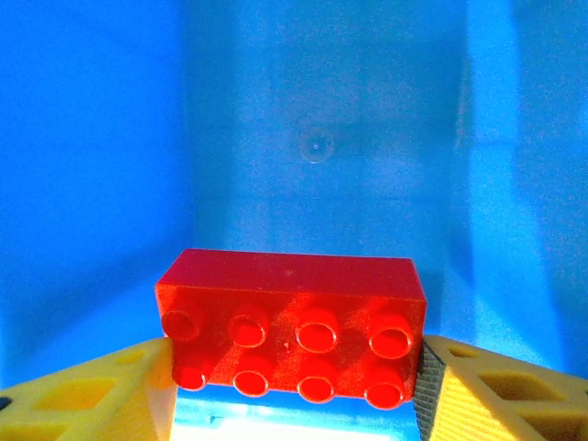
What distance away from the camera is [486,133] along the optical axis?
0.136m

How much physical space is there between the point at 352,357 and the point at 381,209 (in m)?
0.099

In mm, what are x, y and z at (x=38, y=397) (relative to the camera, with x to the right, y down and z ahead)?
(-45, 31, 64)

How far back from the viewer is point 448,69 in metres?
0.154

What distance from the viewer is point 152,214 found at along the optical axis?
0.480ft

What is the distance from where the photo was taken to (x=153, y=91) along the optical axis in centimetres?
14.5

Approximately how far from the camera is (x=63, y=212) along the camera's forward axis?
0.101 m

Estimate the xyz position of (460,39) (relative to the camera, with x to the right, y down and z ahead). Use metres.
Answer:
(0.072, -0.077, 0.151)

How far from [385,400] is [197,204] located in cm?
13.0

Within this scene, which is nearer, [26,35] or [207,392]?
[26,35]

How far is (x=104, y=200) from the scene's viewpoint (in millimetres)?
117

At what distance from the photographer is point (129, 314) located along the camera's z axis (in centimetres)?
13.2

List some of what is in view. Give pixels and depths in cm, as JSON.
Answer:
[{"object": "red brick", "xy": [292, 326], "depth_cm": 8.4}]

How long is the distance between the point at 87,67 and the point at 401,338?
0.116 m

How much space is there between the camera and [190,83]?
171mm

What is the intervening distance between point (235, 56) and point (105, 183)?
0.088 m

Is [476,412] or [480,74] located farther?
[480,74]

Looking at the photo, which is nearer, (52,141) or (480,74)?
(52,141)
